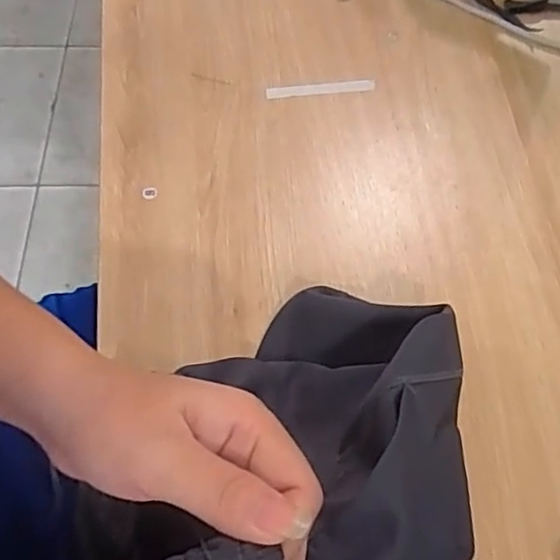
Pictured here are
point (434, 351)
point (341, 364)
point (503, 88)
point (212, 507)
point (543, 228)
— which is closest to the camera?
point (212, 507)

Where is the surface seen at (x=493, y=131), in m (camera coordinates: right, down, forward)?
(0.188, -0.130, 0.516)

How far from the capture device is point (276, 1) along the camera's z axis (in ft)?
1.916

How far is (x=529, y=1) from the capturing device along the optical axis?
570 millimetres

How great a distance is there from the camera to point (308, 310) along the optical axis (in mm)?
440

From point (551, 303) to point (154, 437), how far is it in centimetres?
34.2

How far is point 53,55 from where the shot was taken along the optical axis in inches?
60.50

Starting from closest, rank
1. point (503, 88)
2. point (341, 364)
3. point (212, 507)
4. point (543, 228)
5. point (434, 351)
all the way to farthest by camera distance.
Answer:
1. point (212, 507)
2. point (434, 351)
3. point (341, 364)
4. point (543, 228)
5. point (503, 88)

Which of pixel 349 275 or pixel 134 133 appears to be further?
pixel 134 133

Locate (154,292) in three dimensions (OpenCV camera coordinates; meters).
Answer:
(-0.093, 0.008, 0.475)

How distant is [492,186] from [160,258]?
27.6 cm

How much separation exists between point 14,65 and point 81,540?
1.461 meters

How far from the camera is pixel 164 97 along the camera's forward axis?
534 millimetres

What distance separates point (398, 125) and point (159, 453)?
379mm

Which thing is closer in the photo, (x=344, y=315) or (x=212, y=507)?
(x=212, y=507)

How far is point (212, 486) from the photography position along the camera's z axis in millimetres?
228

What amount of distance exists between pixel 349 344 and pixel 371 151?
0.178 m

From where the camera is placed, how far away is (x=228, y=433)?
0.247 metres

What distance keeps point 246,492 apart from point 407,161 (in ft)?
1.151

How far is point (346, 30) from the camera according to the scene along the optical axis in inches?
22.02

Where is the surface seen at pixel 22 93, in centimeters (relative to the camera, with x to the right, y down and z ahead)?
(-60.5, -44.2, 147.3)

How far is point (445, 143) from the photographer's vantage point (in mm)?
513

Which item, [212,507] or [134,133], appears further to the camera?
[134,133]
